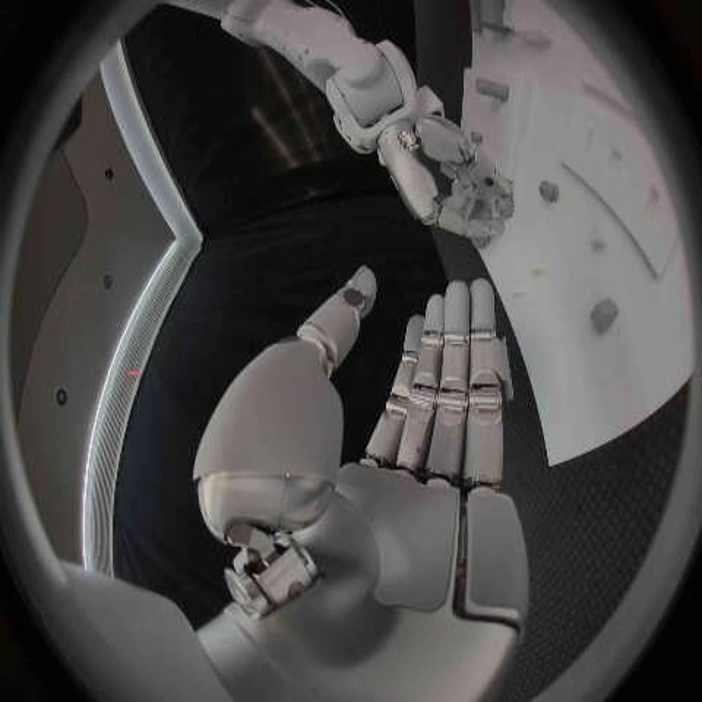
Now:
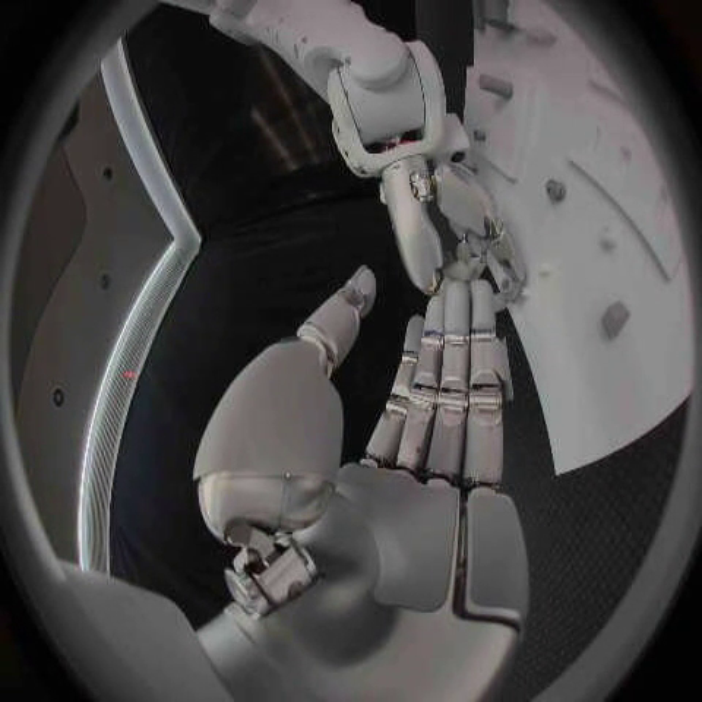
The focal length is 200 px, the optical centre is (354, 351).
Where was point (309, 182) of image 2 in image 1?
[309, 180]
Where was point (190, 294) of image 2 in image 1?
[191, 293]
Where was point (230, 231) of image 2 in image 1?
[230, 230]
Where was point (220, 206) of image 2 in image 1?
[220, 205]
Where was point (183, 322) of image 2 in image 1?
[184, 320]
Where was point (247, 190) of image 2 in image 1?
[248, 189]
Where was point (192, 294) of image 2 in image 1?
[193, 293]
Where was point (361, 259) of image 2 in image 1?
[361, 258]
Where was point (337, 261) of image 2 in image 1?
[336, 259]
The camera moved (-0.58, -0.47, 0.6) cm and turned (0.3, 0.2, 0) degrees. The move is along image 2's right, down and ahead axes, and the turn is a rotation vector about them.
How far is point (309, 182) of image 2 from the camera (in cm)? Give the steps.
Same point in image 1: (309, 180)
Lens distortion: too large to triangulate
Depth ≈ 125.8 cm
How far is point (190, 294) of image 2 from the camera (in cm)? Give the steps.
Same point in image 1: (191, 293)
Lens distortion: too large to triangulate
Depth ≈ 116.2 cm
